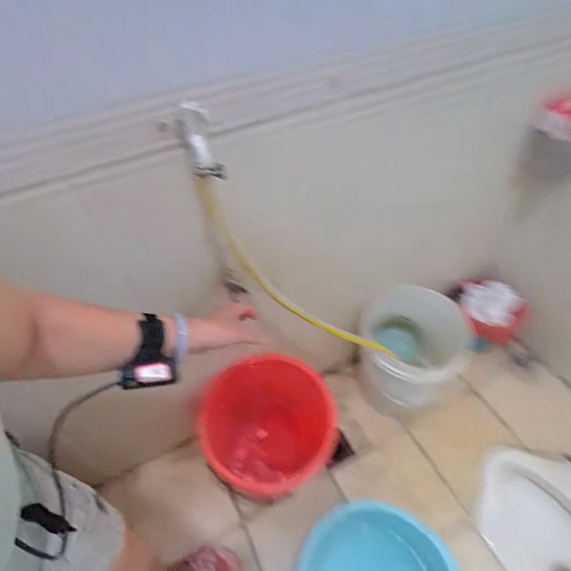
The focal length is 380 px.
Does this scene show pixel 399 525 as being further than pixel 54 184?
Yes

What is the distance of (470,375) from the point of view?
59.34 inches

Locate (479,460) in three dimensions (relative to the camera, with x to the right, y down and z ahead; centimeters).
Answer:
(61.0, 54.9, 117.9)

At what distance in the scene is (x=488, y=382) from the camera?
1.471m

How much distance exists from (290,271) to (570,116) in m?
0.897

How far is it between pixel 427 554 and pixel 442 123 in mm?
975

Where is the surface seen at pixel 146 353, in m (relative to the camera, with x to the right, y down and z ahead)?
(-0.185, 0.090, 0.499)

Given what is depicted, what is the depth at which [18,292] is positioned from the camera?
403 mm

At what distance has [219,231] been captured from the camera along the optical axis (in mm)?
728

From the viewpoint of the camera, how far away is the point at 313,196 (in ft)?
2.987

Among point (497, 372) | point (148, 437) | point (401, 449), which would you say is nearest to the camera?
point (148, 437)

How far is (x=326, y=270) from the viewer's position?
4.400 feet

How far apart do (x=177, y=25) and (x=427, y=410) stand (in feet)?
4.054

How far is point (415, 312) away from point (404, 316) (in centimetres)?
4.2

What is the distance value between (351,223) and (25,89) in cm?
79.4

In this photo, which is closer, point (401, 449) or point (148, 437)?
point (148, 437)

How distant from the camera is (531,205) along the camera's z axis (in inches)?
47.41

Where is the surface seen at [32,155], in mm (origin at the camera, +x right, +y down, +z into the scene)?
(-347, -179, 515)

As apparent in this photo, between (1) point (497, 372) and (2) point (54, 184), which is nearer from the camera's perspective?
(2) point (54, 184)

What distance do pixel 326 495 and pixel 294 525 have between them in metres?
0.125

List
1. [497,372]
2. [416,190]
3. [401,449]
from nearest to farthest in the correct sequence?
[416,190] < [401,449] < [497,372]

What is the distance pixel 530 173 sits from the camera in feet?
3.630

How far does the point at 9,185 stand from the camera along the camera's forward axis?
53.3 cm
